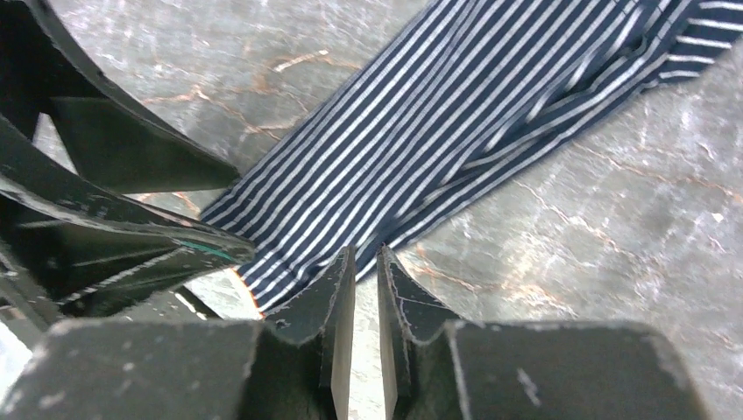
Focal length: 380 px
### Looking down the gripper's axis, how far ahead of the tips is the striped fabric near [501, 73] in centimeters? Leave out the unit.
9

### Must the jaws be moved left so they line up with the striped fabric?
no

